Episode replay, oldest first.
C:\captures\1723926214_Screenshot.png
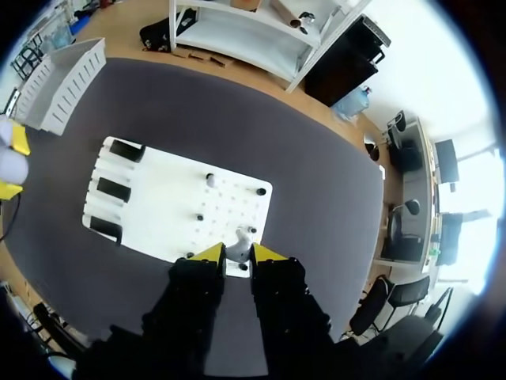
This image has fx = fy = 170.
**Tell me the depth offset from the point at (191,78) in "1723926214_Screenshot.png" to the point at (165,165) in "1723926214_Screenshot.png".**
about -3.9 centimeters

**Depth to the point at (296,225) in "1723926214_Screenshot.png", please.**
about 27.8 centimeters

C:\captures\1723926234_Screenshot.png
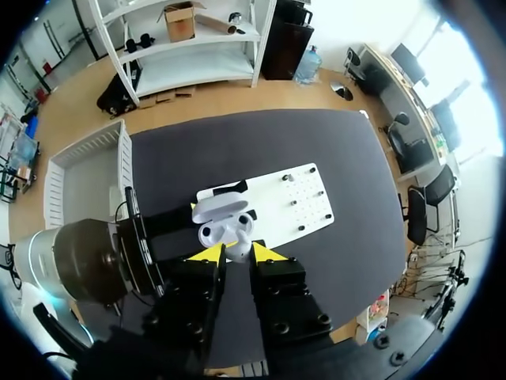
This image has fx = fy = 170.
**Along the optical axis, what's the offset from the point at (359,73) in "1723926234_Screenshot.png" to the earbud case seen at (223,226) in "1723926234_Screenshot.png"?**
about -109.0 centimeters

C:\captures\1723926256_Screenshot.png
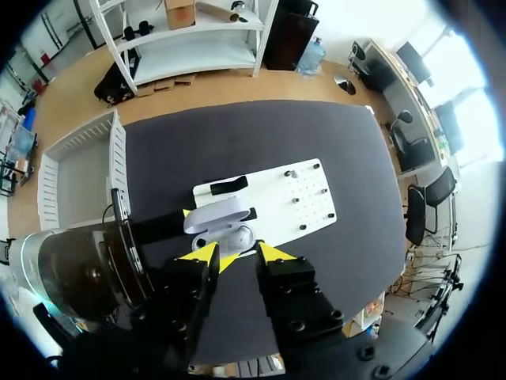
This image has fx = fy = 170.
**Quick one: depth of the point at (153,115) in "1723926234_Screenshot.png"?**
about 123.3 centimeters

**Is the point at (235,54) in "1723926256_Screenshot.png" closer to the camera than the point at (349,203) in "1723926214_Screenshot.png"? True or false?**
false

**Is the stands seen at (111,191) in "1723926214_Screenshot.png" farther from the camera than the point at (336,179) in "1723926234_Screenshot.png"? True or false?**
false

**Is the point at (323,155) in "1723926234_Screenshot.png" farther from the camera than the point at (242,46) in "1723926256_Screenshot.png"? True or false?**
false

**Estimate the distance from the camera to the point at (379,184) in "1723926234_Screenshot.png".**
about 42.2 centimeters

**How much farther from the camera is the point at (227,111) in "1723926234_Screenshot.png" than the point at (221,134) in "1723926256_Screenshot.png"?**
94.9 centimeters

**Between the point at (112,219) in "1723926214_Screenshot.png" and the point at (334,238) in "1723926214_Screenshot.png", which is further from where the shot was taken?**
the point at (334,238) in "1723926214_Screenshot.png"

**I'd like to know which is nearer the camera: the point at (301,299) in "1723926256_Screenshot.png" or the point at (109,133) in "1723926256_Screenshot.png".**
the point at (301,299) in "1723926256_Screenshot.png"

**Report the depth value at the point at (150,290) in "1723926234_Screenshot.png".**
about 11.4 centimeters

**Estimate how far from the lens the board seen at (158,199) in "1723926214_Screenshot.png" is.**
about 22.0 centimeters

